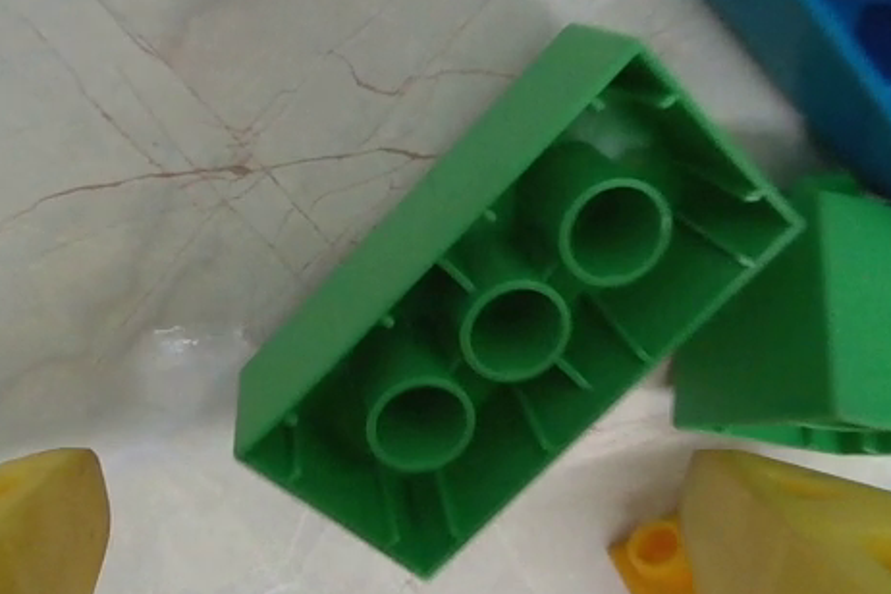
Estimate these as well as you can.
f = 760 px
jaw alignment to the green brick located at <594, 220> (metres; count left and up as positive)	[-0.025, 0.029]
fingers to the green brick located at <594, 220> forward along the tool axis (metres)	0.015
